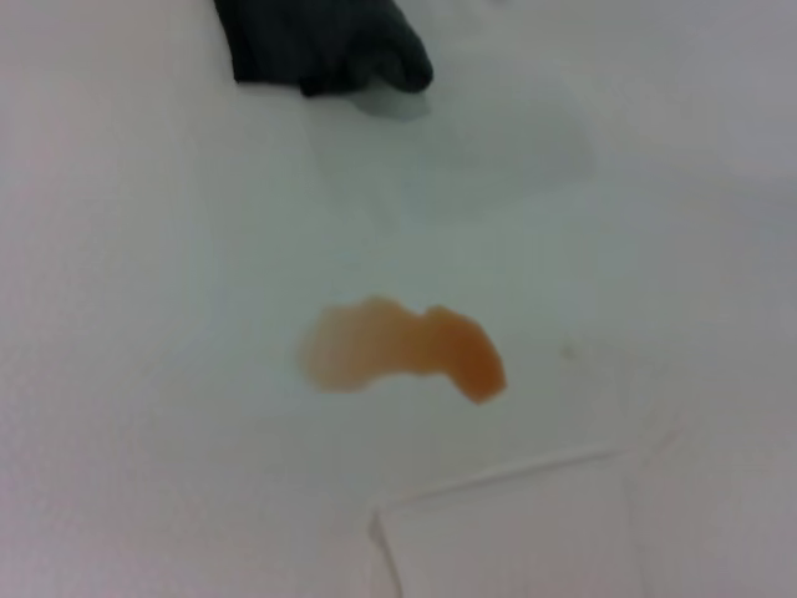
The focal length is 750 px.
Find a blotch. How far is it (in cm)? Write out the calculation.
Location: (406, 350)
Edges: (304, 339), (500, 356)
Size in pixels = √((500 − 304)² + (356 − 339)²) = 197 px
Real size ≈ 7.1 cm
Distance = focal length × real size / size in pixels = 750 × 7.1 / 197 = 27.0 cm
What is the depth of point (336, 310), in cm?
25.8
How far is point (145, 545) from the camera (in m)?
0.210
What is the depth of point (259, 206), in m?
0.267
